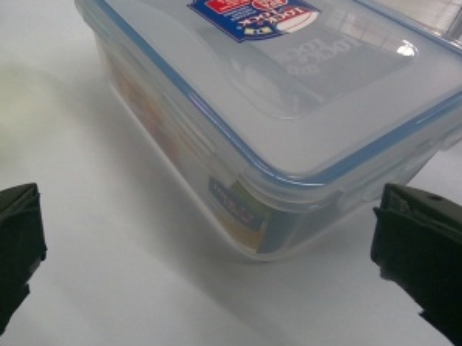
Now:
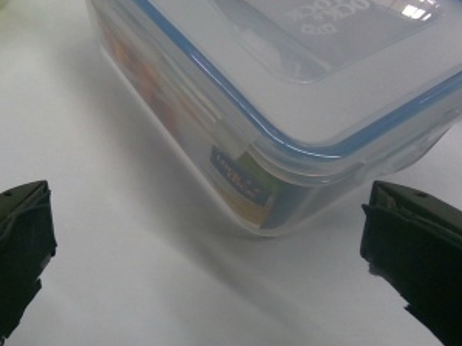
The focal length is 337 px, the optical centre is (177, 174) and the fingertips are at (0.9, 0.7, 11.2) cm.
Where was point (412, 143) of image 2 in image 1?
[388, 173]
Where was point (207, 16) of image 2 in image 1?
[204, 60]
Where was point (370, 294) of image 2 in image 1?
[363, 317]
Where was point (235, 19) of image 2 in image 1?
[230, 63]
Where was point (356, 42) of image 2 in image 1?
[337, 81]
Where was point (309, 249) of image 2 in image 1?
[304, 273]
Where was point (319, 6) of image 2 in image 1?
[303, 50]
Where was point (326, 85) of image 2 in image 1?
[308, 121]
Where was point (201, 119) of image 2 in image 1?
[197, 152]
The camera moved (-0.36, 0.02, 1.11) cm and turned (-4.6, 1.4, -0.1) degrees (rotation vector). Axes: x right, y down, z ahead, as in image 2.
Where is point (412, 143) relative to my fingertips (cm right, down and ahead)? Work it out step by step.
Match in image 1: (388, 173)
Lens distortion: small
Corrected for the turn = (388, 173) rotated by (4.6, -1.4, 0.1) degrees = (377, 146)
Shift in x = 377 - 412 = -35 px
Pixels from centre = 377 - 177 = 200 px
Depth = (focal length · move right - pixels from centre · move ahead) / shift = (337 · (-0.36) - 200 · 1.11) / (-35) = (-121.32 - 222) / (-35) = -343.32 / (-35) = 9.8 cm
Right of the camera = (x - centre x) · depth / focal length = (412 - 177) · 9.8 / 337 = 6.8 cm
Down from the camera = (y - centre y) · depth / focal length = (143 - 174) · 9.8 / 337 = -0.9 cm
From the fingertips = (right, down, depth) - fingertips = (6.8, -0.9, 9.8) - (0.9, 0.7, 11.2) = (5.9, -1.6, -1.4) cm
Would closing now pinch that exact spot? no
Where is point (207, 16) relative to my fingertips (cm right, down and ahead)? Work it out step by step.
Match in image 1: (204, 60)
Lens distortion: small, but the point shifts too little to triangulate reliably
Estimated depth ≈ 12.4 cm
Right of the camera = (x - centre x) · depth / focal length = (207 - 177) · 12.4 / 337 = 1.1 cm
Down from the camera = (y - centre y) · depth / focal length = (16 - 174) · 12.4 / 337 = -5.8 cm
From the fingertips = (right, down, depth) - fingertips = (1.1, -5.8, 12.4) - (0.9, 0.7, 11.2) = (0.2, -6.5, 1.2) cm
Would closing now pinch that exact spot? no
